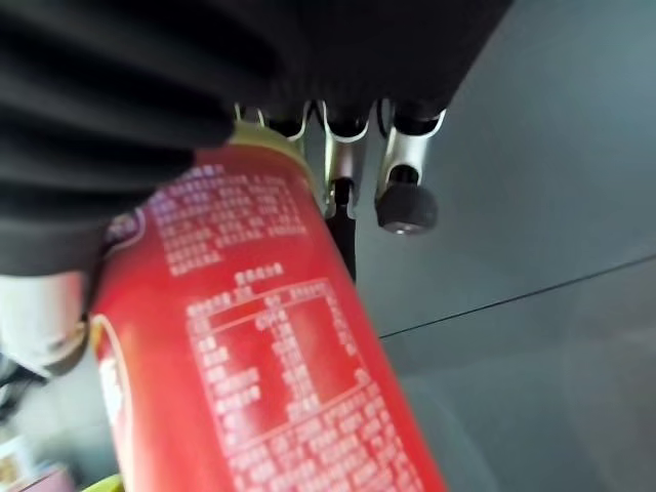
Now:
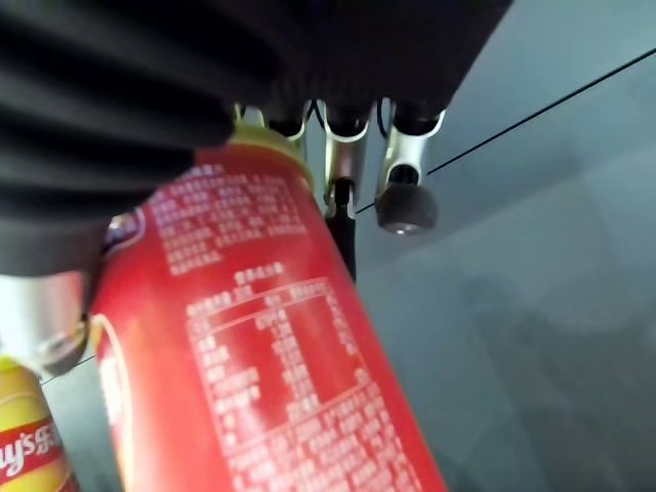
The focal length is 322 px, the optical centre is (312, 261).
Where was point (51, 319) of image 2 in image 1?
on the gripper
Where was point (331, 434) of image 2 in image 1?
moved
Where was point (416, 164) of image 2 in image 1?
on the gripper
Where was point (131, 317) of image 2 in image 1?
moved
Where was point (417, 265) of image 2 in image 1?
[597, 351]
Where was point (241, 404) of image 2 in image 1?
moved
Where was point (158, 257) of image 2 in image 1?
moved
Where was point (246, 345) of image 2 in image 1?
moved
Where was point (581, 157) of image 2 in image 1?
out of view
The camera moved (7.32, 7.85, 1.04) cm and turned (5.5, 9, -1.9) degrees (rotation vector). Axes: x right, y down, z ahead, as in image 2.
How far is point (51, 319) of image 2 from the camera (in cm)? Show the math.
In image 1: it moves with the camera, so can't triangulate
Depth: about 7.0 cm
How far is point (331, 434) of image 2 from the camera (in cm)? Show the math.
In image 1: it moved, so can't triangulate
Depth: about 6.2 cm
